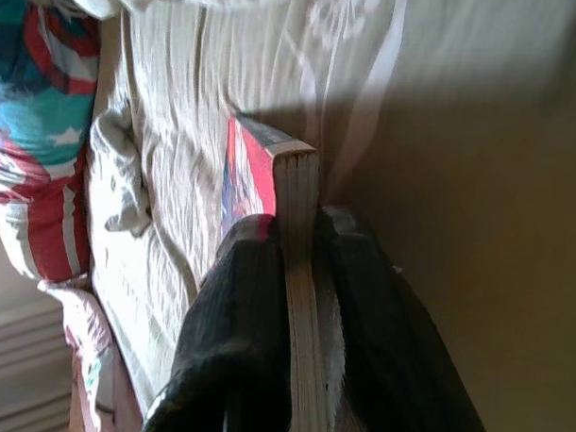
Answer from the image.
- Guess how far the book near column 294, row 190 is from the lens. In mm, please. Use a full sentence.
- The book near column 294, row 190 appears at a camera distance of 92 millimetres.
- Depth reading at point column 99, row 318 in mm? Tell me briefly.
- The depth of point column 99, row 318 is 927 millimetres.
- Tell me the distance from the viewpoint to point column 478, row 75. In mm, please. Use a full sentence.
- From where the picture was taken, point column 478, row 75 is about 91 millimetres away.
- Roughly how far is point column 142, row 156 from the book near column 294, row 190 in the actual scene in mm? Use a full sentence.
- The book near column 294, row 190 lies at a distance from point column 142, row 156 of about 473 millimetres.
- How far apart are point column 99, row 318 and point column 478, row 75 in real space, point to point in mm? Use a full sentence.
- The real-world distance between point column 99, row 318 and point column 478, row 75 is approximately 1023 millimetres.
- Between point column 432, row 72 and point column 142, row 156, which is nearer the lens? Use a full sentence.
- Looking at point column 142, row 156 and point column 432, row 72, what sits nearer the lens is point column 432, row 72.
